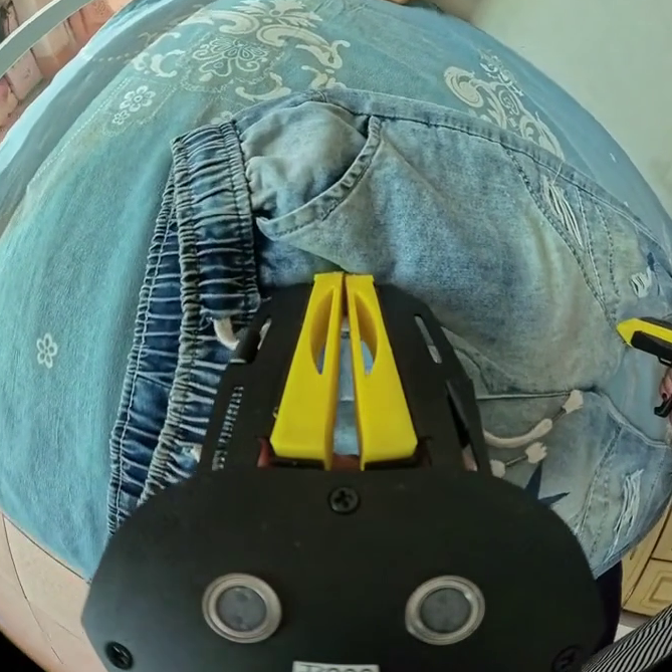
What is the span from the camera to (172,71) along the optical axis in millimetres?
189

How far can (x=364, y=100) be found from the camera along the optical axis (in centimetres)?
20.4

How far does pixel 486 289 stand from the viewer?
227mm

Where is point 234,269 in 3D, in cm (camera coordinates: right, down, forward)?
(-6.4, -4.0, 16.6)

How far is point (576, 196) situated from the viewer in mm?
310

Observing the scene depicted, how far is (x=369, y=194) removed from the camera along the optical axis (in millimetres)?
180

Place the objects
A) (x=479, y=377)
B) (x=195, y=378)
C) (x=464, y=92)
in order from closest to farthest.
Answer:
(x=195, y=378) < (x=479, y=377) < (x=464, y=92)

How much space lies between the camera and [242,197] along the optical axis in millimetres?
166

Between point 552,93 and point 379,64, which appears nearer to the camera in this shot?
point 379,64

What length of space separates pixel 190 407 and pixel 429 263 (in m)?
0.195

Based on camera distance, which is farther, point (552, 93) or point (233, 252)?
point (552, 93)

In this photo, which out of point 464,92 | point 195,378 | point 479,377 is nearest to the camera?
point 195,378

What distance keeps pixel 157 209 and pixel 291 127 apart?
0.419 ft

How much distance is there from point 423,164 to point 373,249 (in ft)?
0.411

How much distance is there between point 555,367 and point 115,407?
1.270 feet

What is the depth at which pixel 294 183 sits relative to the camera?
169 millimetres

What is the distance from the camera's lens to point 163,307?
17.1cm

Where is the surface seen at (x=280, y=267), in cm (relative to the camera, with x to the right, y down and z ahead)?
(-3.8, -4.6, 18.7)

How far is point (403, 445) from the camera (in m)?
0.068

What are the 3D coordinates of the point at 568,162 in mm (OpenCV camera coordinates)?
(428, -294, 334)

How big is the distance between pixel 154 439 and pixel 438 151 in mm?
348

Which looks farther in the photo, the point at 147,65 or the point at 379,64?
the point at 379,64

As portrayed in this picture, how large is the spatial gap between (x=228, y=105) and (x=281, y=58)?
0.368 ft
